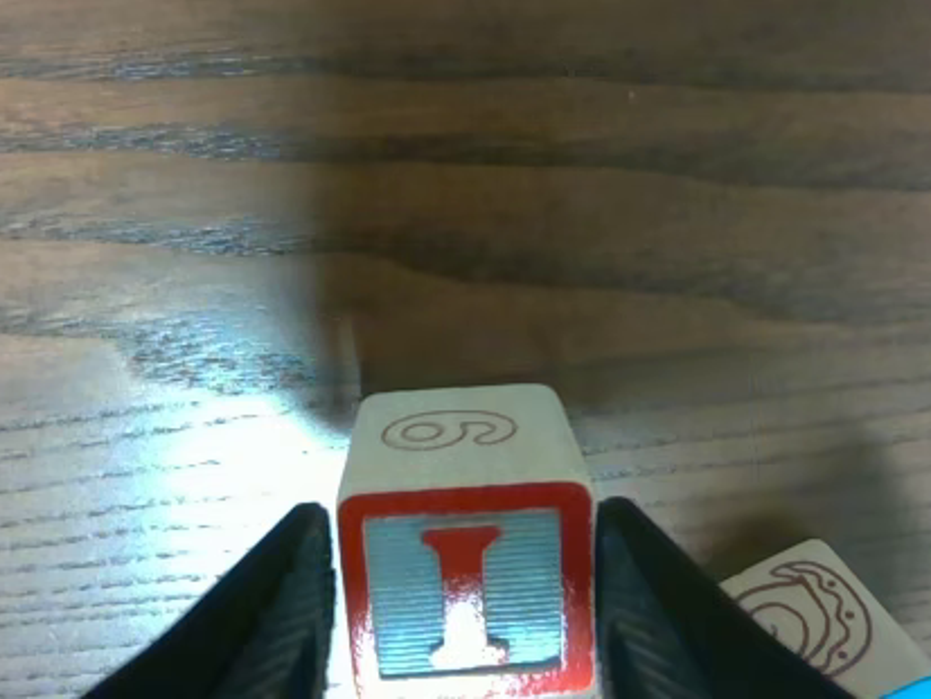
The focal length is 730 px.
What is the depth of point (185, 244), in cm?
10.6
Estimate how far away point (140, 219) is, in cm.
10.5
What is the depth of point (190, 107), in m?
0.10
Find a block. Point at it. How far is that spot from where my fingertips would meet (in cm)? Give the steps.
Where the fingertips would meet: at (451, 558), depth ≈ 9.5 cm
Block: at (467, 503), depth ≈ 8.4 cm
Ahead = object depth - fingertip depth = 8.4 - 9.5 = -1.1 cm
Right of the fingertips ≈ 0.2 cm
Down from the fingertips ≈ -1.0 cm
Straight-line distance = sqrt(ahead^2 + right^2 + down^2) = sqrt((-1.1)^2 + 0.2^2 + (-1.0)^2) = 1.5 cm
